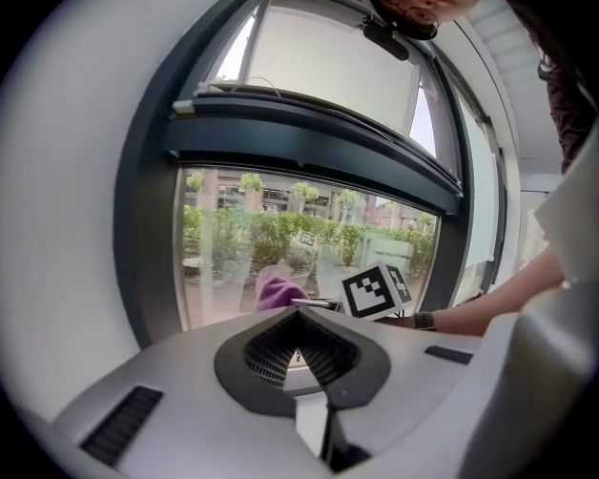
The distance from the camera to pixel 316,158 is 0.218 m.
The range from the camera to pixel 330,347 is 0.070 m.
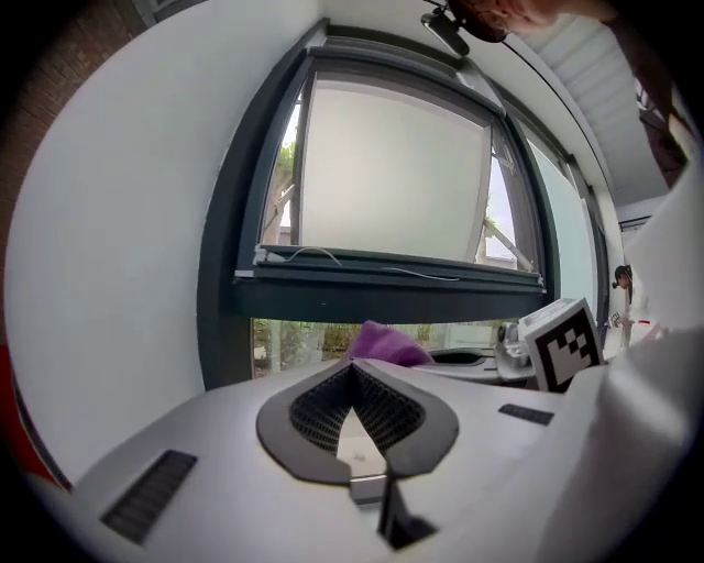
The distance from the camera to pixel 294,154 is 0.486 m.
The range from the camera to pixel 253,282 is 0.258 m.
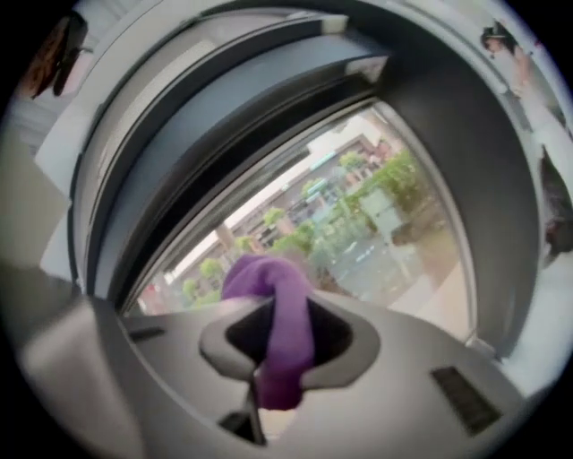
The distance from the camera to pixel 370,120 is 0.138 m.
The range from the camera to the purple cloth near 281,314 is 0.085 m.
